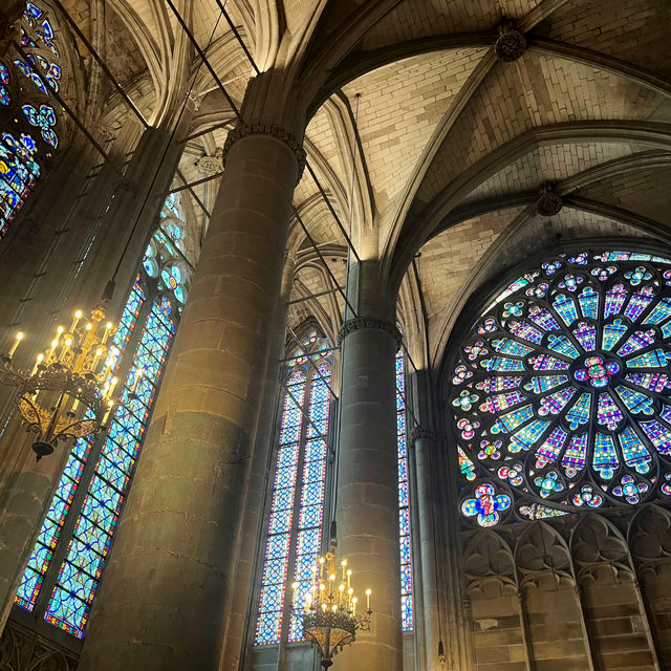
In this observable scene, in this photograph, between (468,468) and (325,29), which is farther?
(468,468)

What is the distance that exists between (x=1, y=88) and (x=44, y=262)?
393 centimetres

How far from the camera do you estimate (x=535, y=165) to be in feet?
54.5

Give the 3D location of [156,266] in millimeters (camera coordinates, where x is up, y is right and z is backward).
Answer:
(1595, -4153, -16641)

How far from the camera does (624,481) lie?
1437 centimetres

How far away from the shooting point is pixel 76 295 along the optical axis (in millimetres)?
9922

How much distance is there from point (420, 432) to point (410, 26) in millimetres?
8432

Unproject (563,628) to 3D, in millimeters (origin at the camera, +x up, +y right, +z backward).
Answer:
(-5305, 4128, -12969)

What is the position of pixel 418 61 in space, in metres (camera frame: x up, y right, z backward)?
(5.33, 1.62, -13.94)

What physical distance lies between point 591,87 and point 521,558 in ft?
31.4

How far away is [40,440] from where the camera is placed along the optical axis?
7207 mm

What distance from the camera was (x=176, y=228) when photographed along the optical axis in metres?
17.7

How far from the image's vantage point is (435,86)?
14250 millimetres

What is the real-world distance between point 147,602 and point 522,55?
12.5 meters

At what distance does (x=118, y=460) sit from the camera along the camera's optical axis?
45.4 ft

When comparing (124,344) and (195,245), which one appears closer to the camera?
(124,344)

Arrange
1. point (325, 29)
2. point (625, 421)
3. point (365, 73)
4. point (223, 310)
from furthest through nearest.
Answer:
point (625, 421), point (365, 73), point (325, 29), point (223, 310)

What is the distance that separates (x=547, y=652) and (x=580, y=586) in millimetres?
1336

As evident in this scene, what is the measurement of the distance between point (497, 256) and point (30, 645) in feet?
42.7

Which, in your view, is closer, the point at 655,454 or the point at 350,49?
the point at 350,49

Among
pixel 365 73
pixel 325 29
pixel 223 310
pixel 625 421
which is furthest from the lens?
pixel 625 421

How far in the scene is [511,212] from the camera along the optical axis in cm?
1761

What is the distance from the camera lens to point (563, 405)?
16047 millimetres
